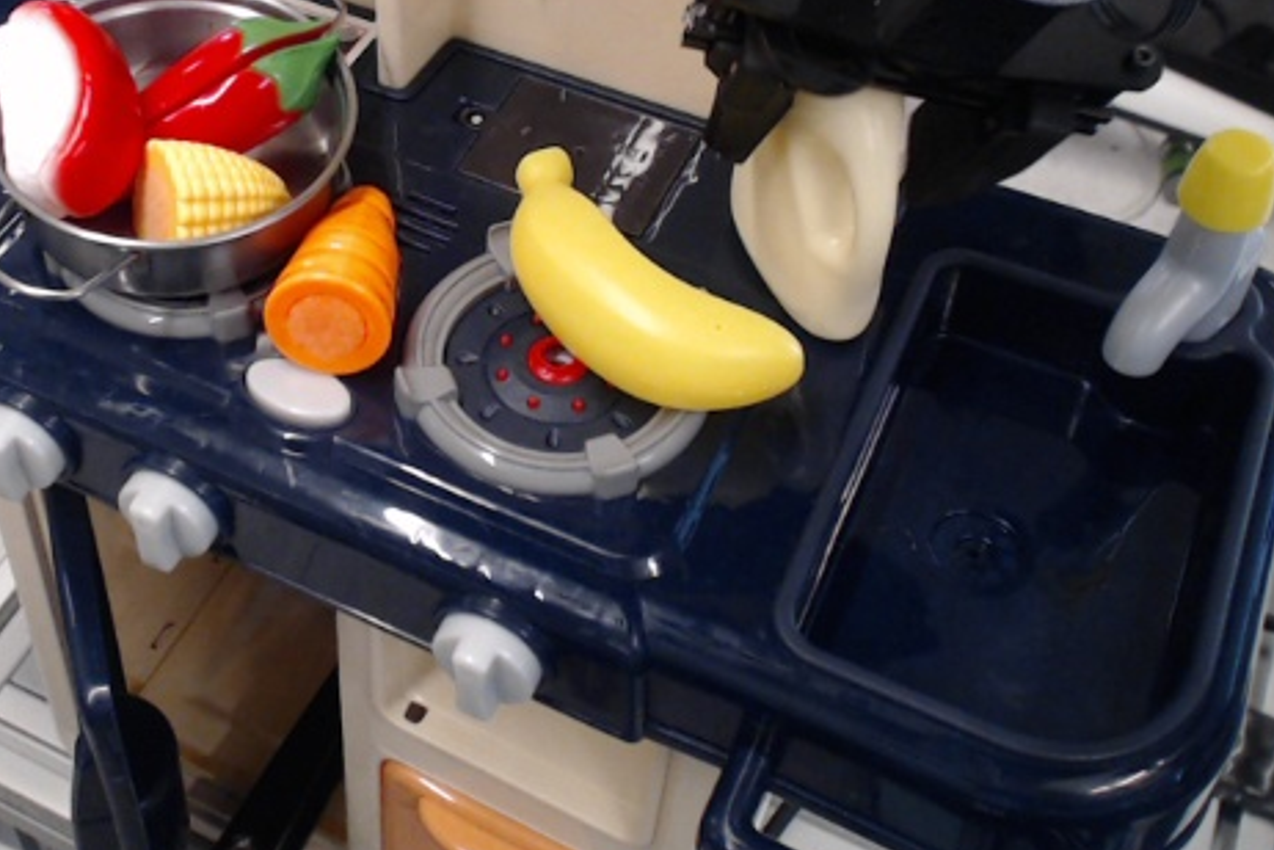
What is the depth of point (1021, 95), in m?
0.382
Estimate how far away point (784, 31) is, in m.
0.368
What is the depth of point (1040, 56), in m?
0.365
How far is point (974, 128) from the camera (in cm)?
39.6
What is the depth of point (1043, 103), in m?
0.378
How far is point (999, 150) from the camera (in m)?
0.386
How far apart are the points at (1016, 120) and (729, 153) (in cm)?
6.7
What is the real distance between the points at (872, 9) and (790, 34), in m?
0.018
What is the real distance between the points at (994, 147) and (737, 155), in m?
0.060
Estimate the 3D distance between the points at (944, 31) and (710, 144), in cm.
7.5
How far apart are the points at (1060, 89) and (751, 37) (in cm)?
7.2
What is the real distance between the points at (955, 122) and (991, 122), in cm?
2.5
